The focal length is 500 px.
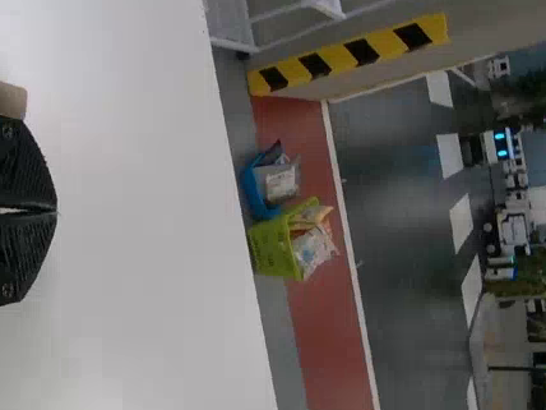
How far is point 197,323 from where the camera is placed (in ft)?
1.088

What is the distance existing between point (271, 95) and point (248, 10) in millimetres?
383

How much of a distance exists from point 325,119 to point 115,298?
2762 millimetres

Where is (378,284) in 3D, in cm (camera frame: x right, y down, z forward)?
(69.0, 52.6, 339.9)

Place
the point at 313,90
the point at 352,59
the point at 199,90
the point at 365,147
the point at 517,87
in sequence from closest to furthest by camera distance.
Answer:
the point at 199,90 < the point at 352,59 < the point at 313,90 < the point at 365,147 < the point at 517,87

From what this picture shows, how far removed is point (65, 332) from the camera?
0.791ft

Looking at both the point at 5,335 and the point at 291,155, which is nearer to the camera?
the point at 5,335

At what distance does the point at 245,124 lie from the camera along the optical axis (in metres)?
2.088

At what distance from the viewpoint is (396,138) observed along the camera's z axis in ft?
14.484

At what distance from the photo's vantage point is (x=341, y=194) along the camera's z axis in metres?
2.997

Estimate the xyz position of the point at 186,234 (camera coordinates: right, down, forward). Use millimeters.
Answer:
(-58, 20, 335)

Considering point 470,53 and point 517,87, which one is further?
point 517,87

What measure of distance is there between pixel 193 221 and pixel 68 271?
10.9cm

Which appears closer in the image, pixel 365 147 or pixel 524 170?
pixel 365 147

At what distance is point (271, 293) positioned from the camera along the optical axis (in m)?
2.095

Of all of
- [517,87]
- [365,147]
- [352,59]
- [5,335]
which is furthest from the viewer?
[517,87]

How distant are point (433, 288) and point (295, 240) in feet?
11.051

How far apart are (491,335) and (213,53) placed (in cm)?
661.6

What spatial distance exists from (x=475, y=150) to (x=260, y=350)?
8.919 meters

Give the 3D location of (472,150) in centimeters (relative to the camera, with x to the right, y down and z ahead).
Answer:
(326.9, -90.3, 859.7)

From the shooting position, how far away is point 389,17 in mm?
1852

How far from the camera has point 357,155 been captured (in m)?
3.378

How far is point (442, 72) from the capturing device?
7269 millimetres
